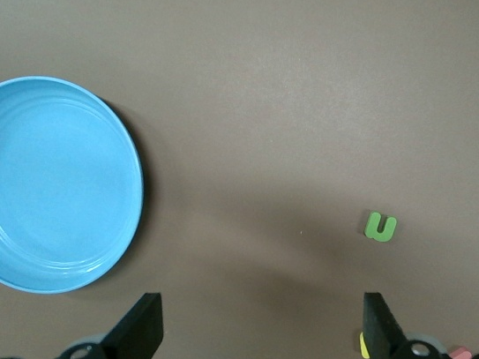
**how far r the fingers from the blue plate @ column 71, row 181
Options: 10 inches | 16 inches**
10 inches

